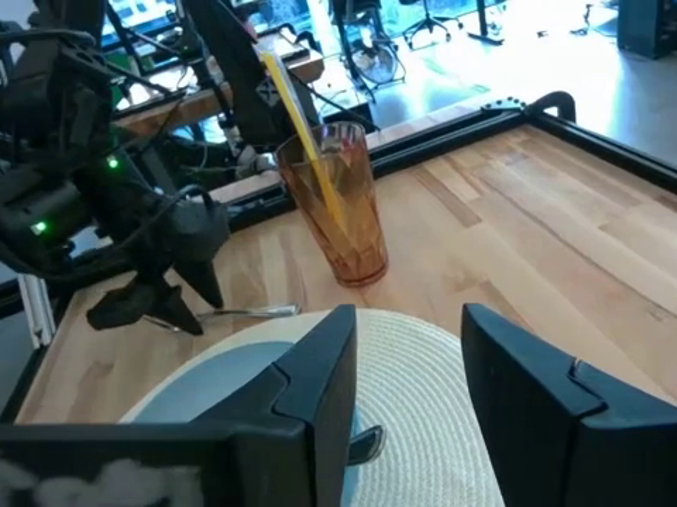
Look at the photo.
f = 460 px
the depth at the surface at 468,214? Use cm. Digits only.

54.2

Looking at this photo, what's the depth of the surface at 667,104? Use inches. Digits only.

89.6

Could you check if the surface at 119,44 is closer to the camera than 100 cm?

No

